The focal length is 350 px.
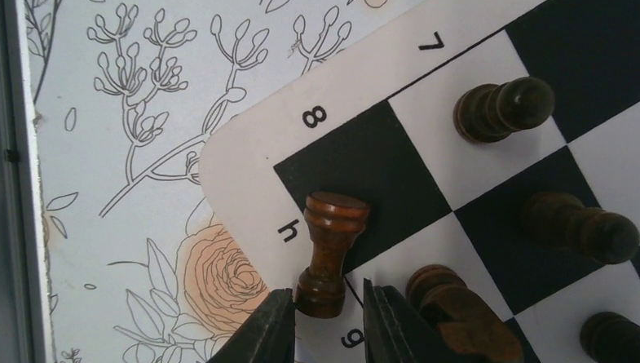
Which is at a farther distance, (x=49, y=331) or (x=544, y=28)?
(x=49, y=331)

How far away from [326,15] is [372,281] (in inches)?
3.02

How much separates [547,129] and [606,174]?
22 mm

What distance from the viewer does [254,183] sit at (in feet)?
0.328

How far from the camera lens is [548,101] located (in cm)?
7.0

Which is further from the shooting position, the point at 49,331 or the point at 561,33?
the point at 49,331

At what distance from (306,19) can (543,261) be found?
97 millimetres

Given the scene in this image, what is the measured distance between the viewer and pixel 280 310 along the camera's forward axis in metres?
0.076

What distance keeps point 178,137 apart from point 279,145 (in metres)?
0.029

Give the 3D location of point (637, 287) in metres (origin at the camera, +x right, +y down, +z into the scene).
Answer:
(0.094, 0.031, 0.100)

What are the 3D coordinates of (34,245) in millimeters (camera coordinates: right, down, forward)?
(-93, 21, 116)

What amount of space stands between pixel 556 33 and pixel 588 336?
0.087m

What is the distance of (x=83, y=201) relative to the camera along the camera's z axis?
0.104 meters

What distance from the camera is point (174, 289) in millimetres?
106

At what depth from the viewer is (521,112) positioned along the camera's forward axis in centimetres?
7.2

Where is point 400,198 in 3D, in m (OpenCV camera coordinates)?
(0.023, 0.005, 0.100)

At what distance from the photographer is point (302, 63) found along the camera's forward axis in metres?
0.098

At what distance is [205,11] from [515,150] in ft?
0.313

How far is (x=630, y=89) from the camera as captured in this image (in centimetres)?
9.4

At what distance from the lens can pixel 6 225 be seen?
0.375ft
